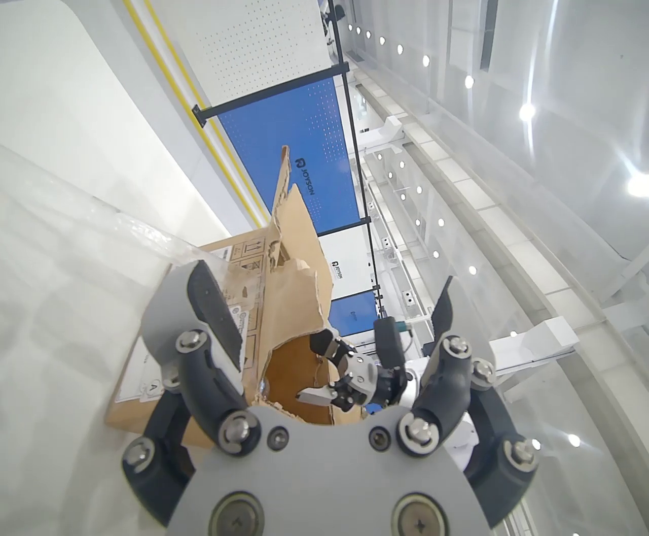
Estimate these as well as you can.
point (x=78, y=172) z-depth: 0.25 metres
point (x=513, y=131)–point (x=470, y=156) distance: 1.23 metres
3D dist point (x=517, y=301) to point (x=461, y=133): 4.51 metres
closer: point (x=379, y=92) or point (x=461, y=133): point (x=461, y=133)
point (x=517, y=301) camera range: 5.06 metres
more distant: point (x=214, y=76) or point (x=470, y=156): point (x=470, y=156)
